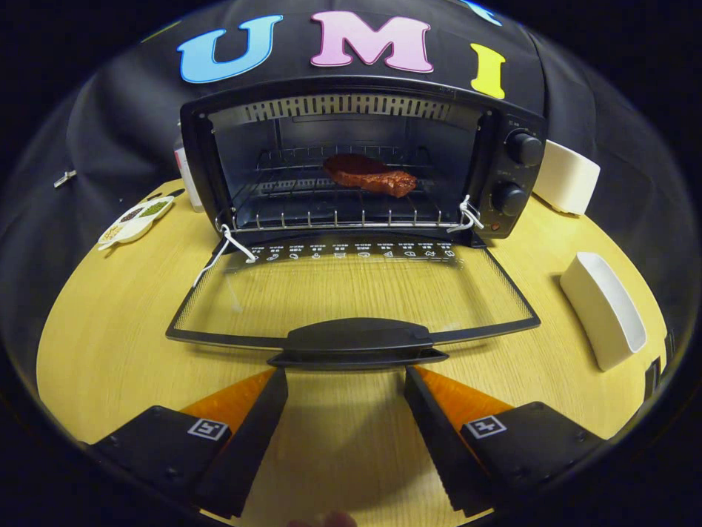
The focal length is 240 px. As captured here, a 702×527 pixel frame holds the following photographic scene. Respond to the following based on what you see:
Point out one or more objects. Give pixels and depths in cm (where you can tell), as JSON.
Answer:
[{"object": "black toaster oven", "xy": [353, 163]}, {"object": "door handle", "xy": [356, 343], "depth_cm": 11.9}, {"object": "white condiment tray", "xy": [133, 219]}]

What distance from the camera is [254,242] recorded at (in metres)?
0.236

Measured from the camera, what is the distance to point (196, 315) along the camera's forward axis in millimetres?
167

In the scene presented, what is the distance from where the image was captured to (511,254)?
24.1 cm

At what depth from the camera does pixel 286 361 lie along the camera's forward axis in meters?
0.132

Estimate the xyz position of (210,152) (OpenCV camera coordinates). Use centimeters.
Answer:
(-11.8, -11.1, 16.1)

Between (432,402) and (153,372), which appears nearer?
(432,402)

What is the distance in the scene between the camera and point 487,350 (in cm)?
15.1

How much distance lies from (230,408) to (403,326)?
0.102 metres

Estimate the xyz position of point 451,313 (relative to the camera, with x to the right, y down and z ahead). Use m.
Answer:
(0.082, 0.045, 0.181)

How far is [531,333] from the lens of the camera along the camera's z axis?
157 millimetres

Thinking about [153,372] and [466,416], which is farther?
[153,372]

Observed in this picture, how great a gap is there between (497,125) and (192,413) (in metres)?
0.297

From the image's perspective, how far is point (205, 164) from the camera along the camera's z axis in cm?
16.6

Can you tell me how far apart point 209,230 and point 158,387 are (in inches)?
9.40

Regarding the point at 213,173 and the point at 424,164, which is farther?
the point at 424,164

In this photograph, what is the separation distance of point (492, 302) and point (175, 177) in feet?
2.686

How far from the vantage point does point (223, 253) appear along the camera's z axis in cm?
22.2
